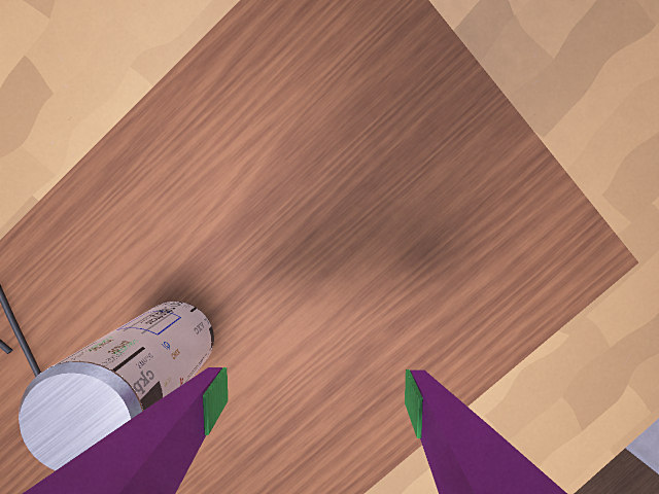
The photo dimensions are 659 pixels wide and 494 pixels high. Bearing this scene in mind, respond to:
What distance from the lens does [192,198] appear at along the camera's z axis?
0.277 m

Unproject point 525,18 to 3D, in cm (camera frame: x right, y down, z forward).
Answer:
(16.2, -19.0, 26.7)

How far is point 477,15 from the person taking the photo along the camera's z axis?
266 mm

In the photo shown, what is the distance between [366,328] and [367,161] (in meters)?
0.149

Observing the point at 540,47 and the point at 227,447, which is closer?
the point at 540,47

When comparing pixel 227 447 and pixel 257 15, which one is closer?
pixel 257 15

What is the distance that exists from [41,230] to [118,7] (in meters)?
0.196

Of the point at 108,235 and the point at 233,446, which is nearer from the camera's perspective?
the point at 108,235

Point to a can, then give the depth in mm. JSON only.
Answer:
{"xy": [112, 381], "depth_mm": 169}

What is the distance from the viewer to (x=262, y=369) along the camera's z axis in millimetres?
296

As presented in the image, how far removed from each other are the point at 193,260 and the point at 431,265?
212 mm

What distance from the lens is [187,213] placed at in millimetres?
278

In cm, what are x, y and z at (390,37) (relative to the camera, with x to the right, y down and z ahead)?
(5.1, -17.3, 26.6)

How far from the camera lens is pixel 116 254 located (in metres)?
0.281

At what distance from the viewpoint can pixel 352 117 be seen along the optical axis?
0.272 meters

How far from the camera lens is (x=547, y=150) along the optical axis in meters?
0.279

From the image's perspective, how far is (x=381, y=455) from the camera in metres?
0.308

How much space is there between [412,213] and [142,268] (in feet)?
0.793
